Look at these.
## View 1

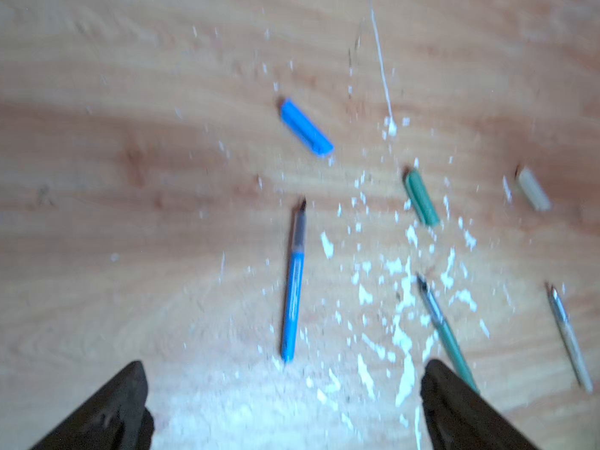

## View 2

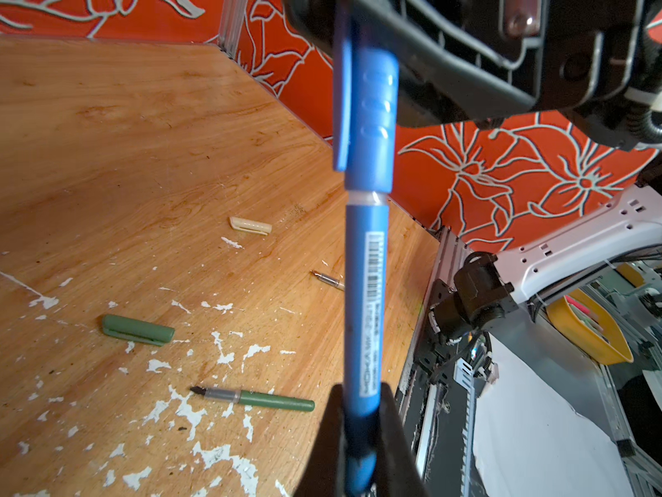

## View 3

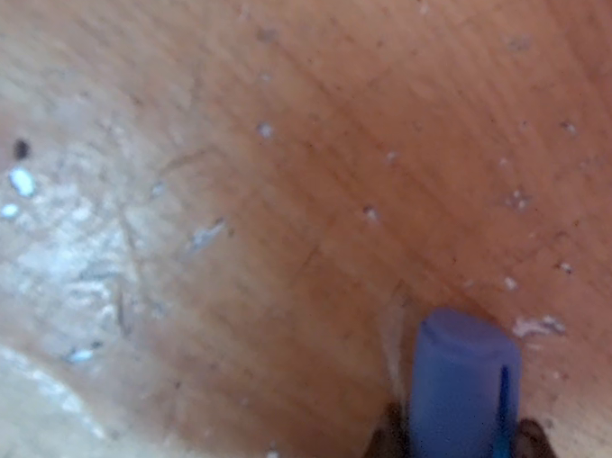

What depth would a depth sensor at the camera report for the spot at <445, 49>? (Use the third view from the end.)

Roughly 35cm from the viewpoint.

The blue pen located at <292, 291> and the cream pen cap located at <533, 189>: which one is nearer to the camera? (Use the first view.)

Should be the blue pen.

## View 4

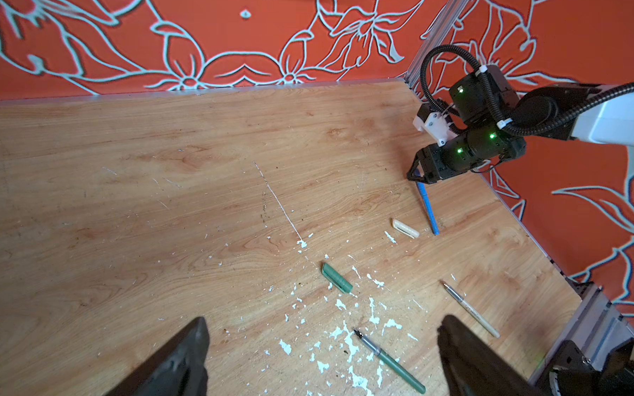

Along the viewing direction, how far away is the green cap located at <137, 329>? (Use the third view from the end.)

29cm.

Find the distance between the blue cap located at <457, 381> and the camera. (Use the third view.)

The depth is 9cm.

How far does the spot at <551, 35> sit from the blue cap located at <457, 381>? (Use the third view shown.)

It's about 5cm.

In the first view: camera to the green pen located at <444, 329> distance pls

It's about 29cm away.

